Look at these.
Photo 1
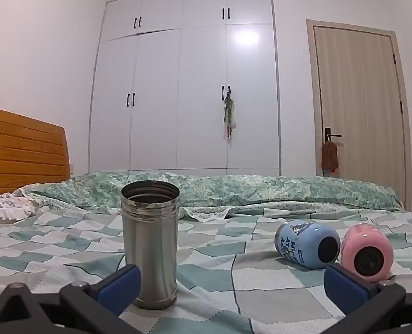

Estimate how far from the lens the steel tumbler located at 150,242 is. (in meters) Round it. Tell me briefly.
Maybe 0.3m.

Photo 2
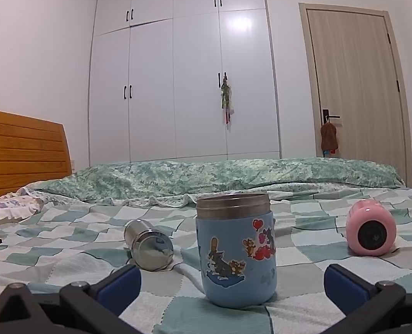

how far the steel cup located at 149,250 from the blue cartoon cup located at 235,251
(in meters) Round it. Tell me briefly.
approx 0.2m

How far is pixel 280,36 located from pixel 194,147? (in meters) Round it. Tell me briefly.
roughly 1.3m

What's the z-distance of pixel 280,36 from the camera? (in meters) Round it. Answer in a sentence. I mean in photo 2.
It's about 2.3m away.

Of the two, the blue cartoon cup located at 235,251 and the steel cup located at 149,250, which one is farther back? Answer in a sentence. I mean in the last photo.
I'd go with the steel cup.

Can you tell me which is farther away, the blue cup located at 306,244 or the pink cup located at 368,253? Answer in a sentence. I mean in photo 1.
I think the blue cup.

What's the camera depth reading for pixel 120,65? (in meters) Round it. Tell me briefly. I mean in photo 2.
Roughly 2.5m.

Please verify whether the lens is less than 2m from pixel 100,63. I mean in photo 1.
no

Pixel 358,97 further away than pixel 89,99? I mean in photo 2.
no

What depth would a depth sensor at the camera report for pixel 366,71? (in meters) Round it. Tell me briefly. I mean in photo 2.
Somewhere near 2.2m.

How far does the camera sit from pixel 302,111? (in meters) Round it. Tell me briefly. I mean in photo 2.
Roughly 2.3m from the viewpoint.

